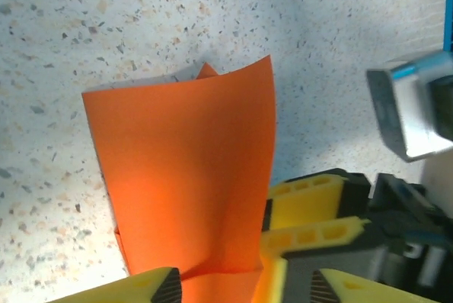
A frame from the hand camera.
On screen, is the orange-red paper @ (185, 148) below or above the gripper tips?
The orange-red paper @ (185, 148) appears above the gripper tips in the picture.

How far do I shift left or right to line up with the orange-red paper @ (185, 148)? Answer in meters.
Close to 0.032 meters to the left.

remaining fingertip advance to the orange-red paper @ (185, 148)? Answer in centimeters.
7.4 centimeters or so.

